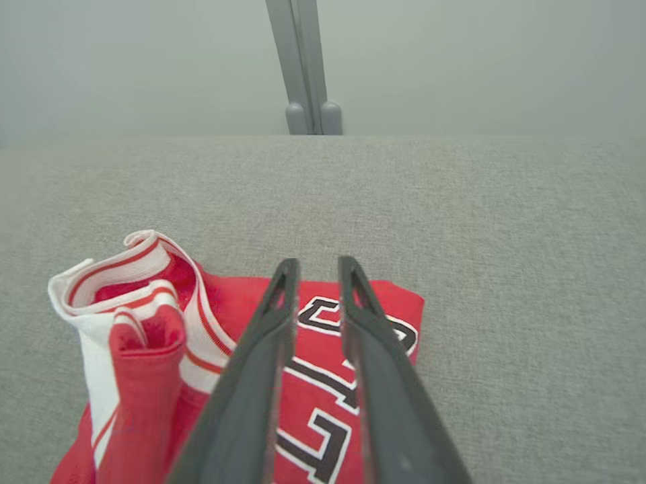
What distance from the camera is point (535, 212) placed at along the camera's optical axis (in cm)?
26.8

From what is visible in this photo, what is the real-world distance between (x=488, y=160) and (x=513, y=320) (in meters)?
0.163

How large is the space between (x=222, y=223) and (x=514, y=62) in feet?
1.714

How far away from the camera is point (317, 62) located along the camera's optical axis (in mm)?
576

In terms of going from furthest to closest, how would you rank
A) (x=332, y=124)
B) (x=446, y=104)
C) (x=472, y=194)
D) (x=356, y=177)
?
(x=332, y=124) → (x=446, y=104) → (x=356, y=177) → (x=472, y=194)

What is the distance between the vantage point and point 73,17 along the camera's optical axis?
1.851 ft

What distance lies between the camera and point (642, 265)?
0.763ft

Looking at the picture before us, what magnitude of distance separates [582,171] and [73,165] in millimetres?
542

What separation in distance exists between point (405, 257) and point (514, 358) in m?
0.093

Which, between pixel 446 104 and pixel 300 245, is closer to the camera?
pixel 300 245

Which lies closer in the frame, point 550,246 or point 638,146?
point 550,246

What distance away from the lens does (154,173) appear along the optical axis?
350 mm

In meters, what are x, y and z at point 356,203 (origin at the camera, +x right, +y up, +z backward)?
(0.029, 0.033, -0.291)

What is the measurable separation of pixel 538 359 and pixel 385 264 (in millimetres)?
108

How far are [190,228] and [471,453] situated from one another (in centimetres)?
25.7

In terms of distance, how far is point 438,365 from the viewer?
0.666ft

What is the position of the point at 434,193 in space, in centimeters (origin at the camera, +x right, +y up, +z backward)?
(9.5, 4.1, -29.1)

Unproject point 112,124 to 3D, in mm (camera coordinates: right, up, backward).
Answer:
(-506, 283, -759)

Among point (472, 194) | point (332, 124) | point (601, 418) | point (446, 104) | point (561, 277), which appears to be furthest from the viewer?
point (332, 124)

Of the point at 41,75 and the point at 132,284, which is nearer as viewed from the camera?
the point at 132,284

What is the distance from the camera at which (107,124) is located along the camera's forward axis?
761mm

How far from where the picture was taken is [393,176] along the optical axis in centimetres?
31.1

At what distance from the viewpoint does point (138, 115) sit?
2.379 feet
